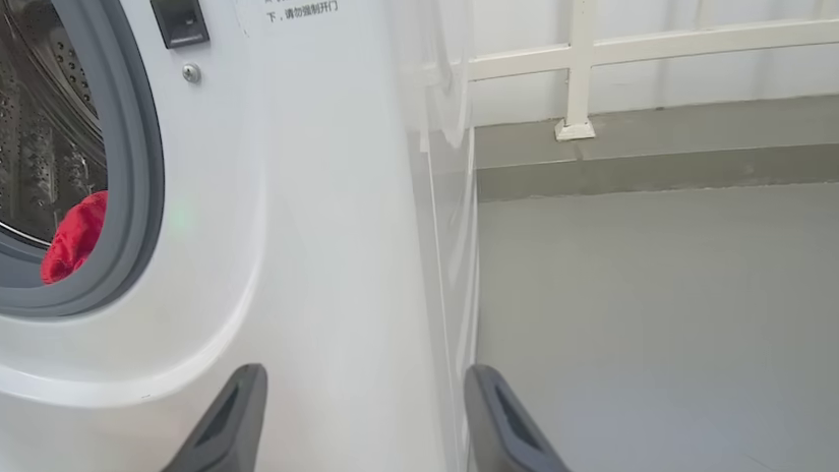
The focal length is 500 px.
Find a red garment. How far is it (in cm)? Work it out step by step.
Pixel: (76, 236)
Opposite edges: (55, 282), (96, 192)
Span in the image = sqrt((96 - 55)^2 + (282 - 192)^2) = 99 px
Actual span: about 6.8 cm
Distance = focal length * actual span / span in the image = 500 * 6.8 / 99 = 34.3 cm
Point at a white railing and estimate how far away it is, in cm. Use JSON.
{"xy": [582, 53], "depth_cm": 79.2}
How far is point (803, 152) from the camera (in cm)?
76.9
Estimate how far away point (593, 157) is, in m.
0.84
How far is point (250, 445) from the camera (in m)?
0.09
